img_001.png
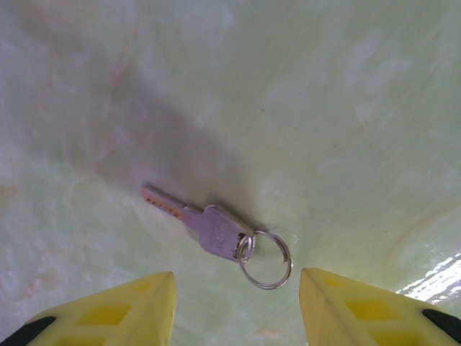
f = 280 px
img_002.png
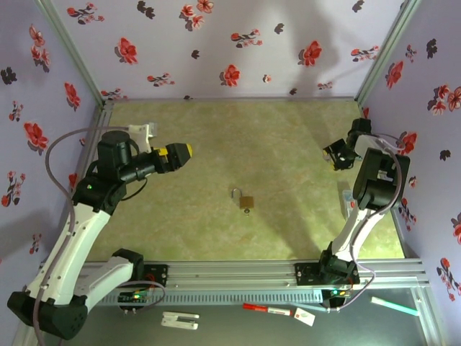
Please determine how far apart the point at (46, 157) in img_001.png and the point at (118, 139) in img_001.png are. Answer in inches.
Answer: 2.1in
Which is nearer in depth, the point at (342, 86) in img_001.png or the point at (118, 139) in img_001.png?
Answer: the point at (342, 86) in img_001.png
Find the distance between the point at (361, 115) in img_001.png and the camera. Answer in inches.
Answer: 2.9in
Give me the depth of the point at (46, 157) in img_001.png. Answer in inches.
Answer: 5.5in
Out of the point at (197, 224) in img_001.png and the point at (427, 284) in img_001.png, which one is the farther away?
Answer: the point at (197, 224) in img_001.png
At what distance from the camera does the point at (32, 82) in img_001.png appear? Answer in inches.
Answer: 4.9in
